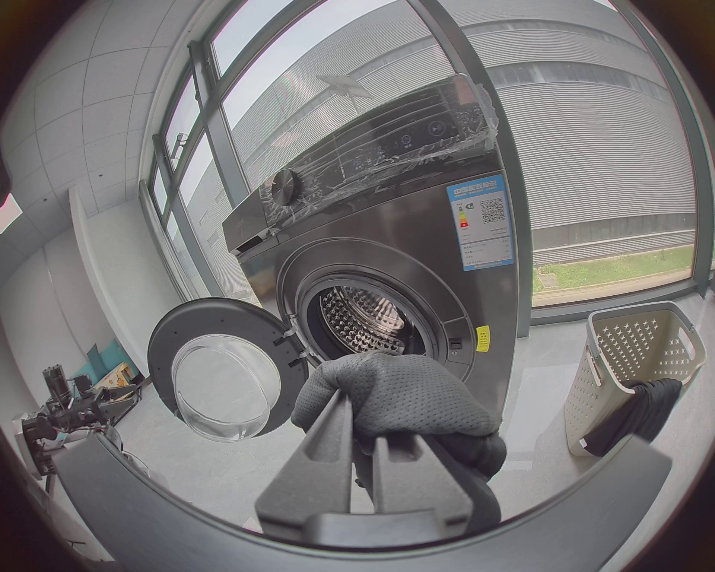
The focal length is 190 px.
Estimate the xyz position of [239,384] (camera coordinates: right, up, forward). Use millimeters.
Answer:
(-298, -248, 404)

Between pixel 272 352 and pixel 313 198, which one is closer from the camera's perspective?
pixel 313 198

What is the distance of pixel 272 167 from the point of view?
1.04 metres

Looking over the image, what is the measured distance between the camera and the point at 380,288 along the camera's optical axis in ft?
1.03

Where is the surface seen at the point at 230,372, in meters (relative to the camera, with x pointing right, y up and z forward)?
(-0.310, -0.210, 0.391)

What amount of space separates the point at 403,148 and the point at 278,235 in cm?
26.5

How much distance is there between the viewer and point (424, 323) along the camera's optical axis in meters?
0.31

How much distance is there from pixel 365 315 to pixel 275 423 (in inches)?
17.88

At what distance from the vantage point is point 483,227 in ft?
0.66

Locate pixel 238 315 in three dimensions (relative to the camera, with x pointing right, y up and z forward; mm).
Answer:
(-283, -71, 410)

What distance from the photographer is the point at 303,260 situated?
36.0 cm

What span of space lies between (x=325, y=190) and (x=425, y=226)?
0.15 meters

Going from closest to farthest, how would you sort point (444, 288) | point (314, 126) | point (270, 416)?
point (444, 288) < point (270, 416) < point (314, 126)

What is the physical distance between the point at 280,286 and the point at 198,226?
2.28 metres

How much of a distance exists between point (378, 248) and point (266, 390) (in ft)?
1.39

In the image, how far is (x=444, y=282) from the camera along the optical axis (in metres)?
0.26

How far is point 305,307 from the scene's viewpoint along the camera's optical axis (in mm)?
428

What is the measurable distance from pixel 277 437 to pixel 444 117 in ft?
3.69

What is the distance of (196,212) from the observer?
168.9cm

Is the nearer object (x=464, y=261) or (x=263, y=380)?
(x=464, y=261)

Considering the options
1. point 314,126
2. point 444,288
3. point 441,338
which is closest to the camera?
point 444,288

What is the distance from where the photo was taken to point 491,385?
0.30m
